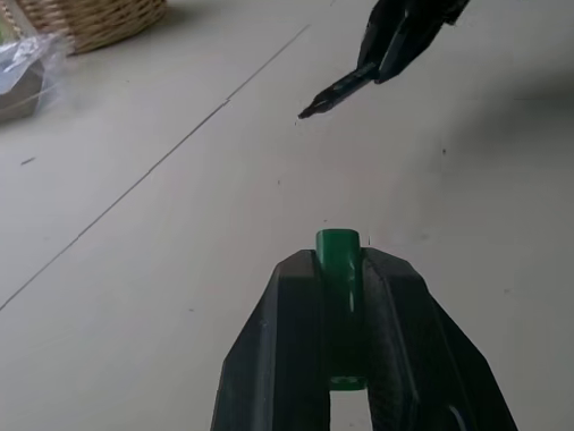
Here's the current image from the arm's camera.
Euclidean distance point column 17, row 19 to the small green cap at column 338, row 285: 57.6 cm
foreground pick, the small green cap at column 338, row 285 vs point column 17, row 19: The small green cap at column 338, row 285
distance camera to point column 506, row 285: 19.2 cm
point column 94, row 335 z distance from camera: 20.1 cm
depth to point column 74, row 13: 50.1 cm
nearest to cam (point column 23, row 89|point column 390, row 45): Point column 390, row 45
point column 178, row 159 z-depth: 30.7 cm
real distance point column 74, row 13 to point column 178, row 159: 31.3 cm
